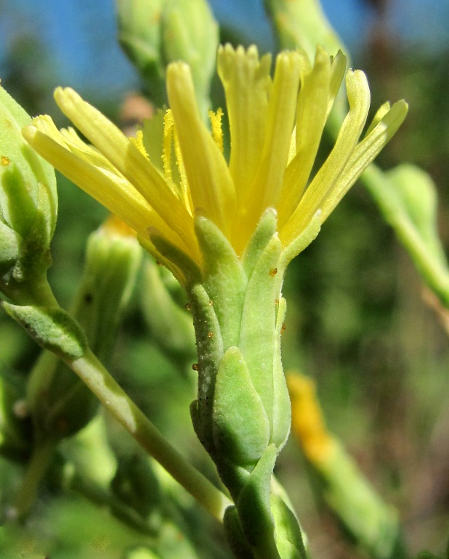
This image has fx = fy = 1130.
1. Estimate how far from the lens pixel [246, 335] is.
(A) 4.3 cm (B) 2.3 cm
A
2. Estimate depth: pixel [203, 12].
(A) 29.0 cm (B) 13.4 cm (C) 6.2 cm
C
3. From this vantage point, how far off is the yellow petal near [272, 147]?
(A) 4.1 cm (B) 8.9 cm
A
